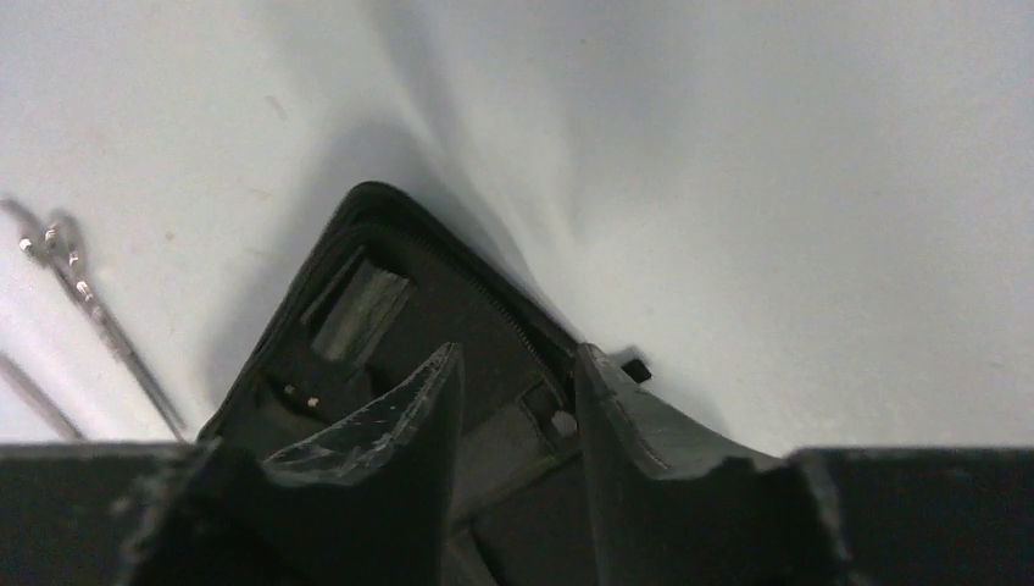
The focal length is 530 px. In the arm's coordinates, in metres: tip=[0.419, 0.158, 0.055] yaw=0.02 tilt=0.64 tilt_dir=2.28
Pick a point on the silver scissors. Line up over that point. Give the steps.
Silver scissors: pixel (48, 241)
Where the gripper would land: (564, 307)
Gap right in the picture ≈ -0.303 m
Gap up in the picture ≈ -0.013 m (as if seen from straight overhead; perspective puts the point's pixel above the landing spot)
Picture right, in the arm's axes = (cos(yaw), sin(yaw)) = (cos(0.02), sin(0.02)) = (1.000, 0.020)
Picture up, in the arm's axes = (-sin(yaw), cos(yaw)) = (-0.020, 1.000)
Move = gap right · picture right + gap up · picture up = -0.303 · (1.000, 0.020) + (-0.013) · (-0.020, 1.000) = (-0.303, -0.019) m
New position = tip + move = (0.419, 0.158) + (-0.303, -0.019) = (0.116, 0.139) m
Distance to move = √((-0.303)² + (-0.019)²) = 0.304 m
Lined up to begin with (within 0.02 m)? 0.304 ≥ 0.02, so no
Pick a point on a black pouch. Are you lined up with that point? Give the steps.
Black pouch: pixel (396, 293)
Where the gripper would land: (564, 307)
Gap right in the picture ≈ -0.061 m
Gap up in the picture ≈ -0.001 m
Picture right, in the arm's axes = (cos(yaw), sin(yaw)) = (cos(0.02), sin(0.02)) = (1.000, 0.020)
Picture up, in the arm's axes = (-sin(yaw), cos(yaw)) = (-0.020, 1.000)
Move = gap right · picture right + gap up · picture up = -0.061 · (1.000, 0.020) + (-0.001) · (-0.020, 1.000) = (-0.061, -0.002) m
New position = tip + move = (0.419, 0.158) + (-0.061, -0.002) = (0.358, 0.156) m
Distance to move = √((-0.061)² + (-0.002)²) = 0.061 m
Lined up (within 0.02 m)? 0.061 ≥ 0.02, so no
